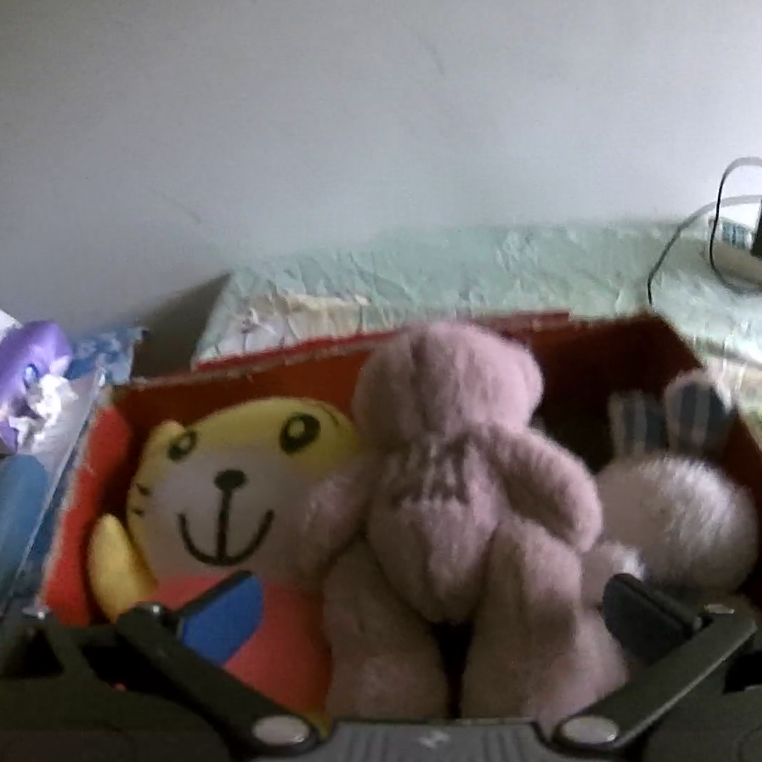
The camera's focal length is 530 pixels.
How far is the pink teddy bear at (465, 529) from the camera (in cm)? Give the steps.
Actual size ≈ 9.4 cm
Edge pixels: (301, 556), (599, 508)
Size in the image = √((599 − 301)² + (556 − 508)²) = 302 px
Distance = focal length × actual size ÷ size in the image = 530 × 9.4 ÷ 302 = 16.5 cm
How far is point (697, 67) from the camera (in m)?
0.460
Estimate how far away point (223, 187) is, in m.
0.513
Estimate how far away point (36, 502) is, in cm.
34.4
